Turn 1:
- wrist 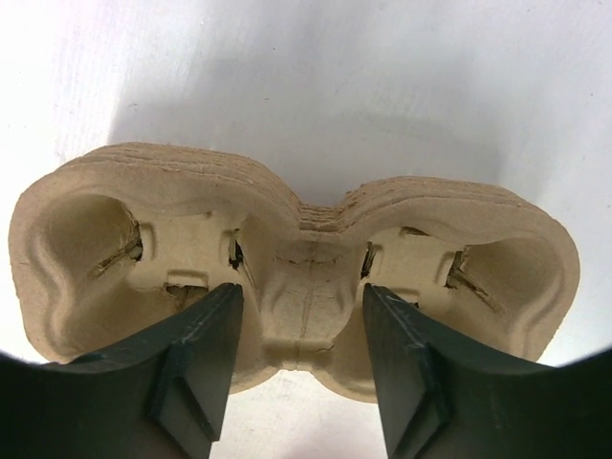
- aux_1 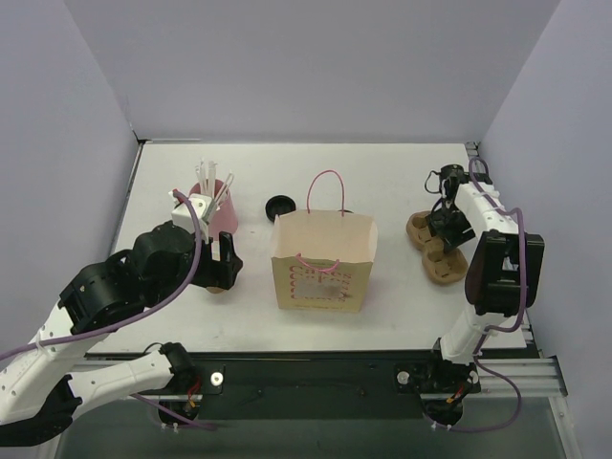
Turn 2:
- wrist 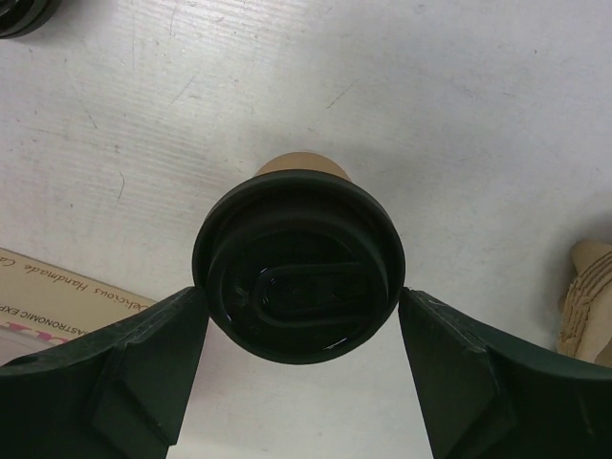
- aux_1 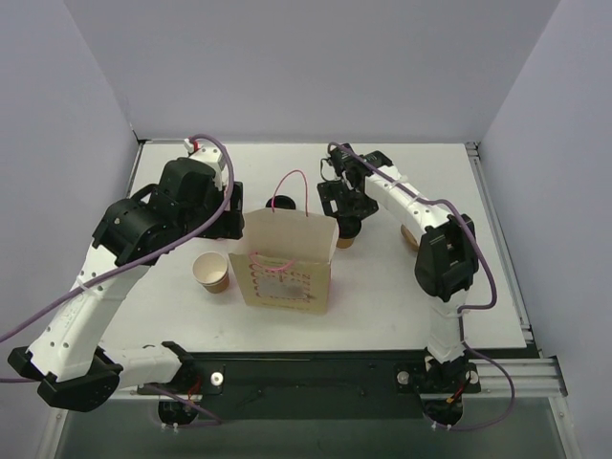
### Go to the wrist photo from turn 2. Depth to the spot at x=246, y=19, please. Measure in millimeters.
196 mm

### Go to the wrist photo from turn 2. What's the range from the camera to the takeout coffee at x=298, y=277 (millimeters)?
143 mm

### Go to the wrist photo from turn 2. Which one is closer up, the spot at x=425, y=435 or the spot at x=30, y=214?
The spot at x=30, y=214

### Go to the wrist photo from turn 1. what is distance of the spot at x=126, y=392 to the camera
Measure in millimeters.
55 mm

